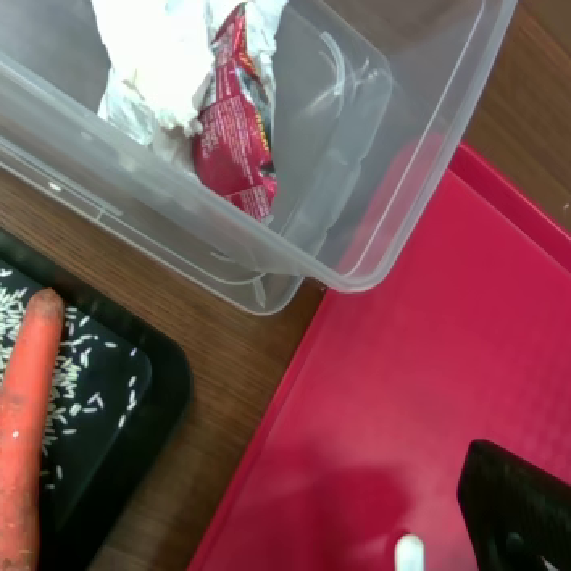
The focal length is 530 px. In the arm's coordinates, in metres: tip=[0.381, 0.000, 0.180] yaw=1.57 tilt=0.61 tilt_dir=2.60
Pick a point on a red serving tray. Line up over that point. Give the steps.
Red serving tray: pixel (497, 347)
Spot straight below the gripper: (84, 365)
Error right in the image ≈ 0.287 m
Error up in the image ≈ 0.005 m
Image right, in the arm's axes = (cos(yaw), sin(yaw)) = (cos(1.57), sin(1.57)) = (0.001, 1.000)
Image up, in the arm's axes = (-sin(yaw), cos(yaw)) = (-1.000, 0.001)
Move = error right × image right + error up × image up = 0.287 × (0.001, 1.000) + 0.005 × (-1.000, 0.001) = (-0.005, 0.287) m
Goal = tip + move = (0.381, 0.000) + (-0.005, 0.287) = (0.376, 0.287) m
Distance to move = √((-0.005)² + 0.287²) = 0.287 m
Lined up before moving (within 0.02 m)? 0.287 ≥ 0.02, so no
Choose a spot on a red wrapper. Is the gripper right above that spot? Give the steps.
Red wrapper: pixel (236, 175)
Spot straight below the gripper: (84, 365)
Error right in the image ≈ 0.064 m
Error up in the image ≈ 0.095 m
Image right, in the arm's axes = (cos(yaw), sin(yaw)) = (cos(1.57), sin(1.57)) = (0.001, 1.000)
Image up, in the arm's axes = (-sin(yaw), cos(yaw)) = (-1.000, 0.001)
Move = error right × image right + error up × image up = 0.064 × (0.001, 1.000) + 0.095 × (-1.000, 0.001) = (-0.095, 0.064) m
Goal = tip + move = (0.381, 0.000) + (-0.095, 0.064) = (0.286, 0.064) m
Distance to move = √((-0.095)² + 0.064²) = 0.115 m
Lined up (within 0.02 m)? 0.115 ≥ 0.02, so no
